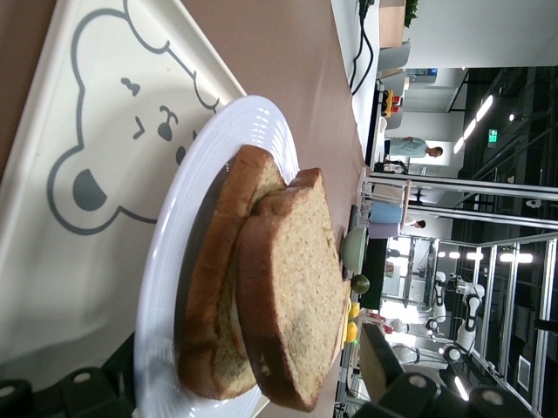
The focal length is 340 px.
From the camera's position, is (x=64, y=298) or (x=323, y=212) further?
(x=323, y=212)

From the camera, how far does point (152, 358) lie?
125 millimetres

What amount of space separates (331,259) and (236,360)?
104 millimetres

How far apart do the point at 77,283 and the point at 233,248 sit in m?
0.069

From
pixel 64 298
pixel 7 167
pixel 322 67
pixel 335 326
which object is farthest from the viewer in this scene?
pixel 322 67

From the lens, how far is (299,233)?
184 millimetres

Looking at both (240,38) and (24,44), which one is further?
(240,38)

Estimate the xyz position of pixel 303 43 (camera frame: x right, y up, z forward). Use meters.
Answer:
(0.026, 0.197, 0.390)

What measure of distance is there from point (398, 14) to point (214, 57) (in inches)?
59.10

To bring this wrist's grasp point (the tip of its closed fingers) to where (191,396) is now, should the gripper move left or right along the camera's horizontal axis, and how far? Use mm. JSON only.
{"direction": "left", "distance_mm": 34}

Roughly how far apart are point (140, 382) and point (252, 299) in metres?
0.051

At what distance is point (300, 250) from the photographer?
0.182 meters

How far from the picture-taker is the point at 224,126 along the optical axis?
0.530ft

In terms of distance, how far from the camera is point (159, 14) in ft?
0.512

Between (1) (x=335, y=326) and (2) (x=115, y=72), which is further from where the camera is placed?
(1) (x=335, y=326)

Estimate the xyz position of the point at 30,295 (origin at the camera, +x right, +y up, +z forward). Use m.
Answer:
(-0.087, -0.029, 0.116)

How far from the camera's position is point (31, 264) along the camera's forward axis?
11.5 centimetres

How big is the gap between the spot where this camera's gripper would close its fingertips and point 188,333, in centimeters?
3.5

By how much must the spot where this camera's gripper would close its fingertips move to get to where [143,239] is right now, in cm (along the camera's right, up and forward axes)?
(-5.8, 4.9, 0.3)

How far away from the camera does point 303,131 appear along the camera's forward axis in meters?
0.434

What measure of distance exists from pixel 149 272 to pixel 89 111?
0.067 m

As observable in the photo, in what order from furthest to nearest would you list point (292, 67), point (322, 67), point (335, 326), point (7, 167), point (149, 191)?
point (322, 67) → point (292, 67) → point (335, 326) → point (149, 191) → point (7, 167)

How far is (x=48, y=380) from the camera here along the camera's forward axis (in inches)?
4.95

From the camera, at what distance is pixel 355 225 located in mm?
1101

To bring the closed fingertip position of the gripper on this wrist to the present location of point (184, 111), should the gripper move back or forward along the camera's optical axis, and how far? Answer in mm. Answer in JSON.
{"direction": "forward", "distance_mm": 22}

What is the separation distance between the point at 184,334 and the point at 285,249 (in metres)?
0.065

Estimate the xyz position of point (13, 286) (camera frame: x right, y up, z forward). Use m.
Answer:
(-0.088, -0.024, 0.110)
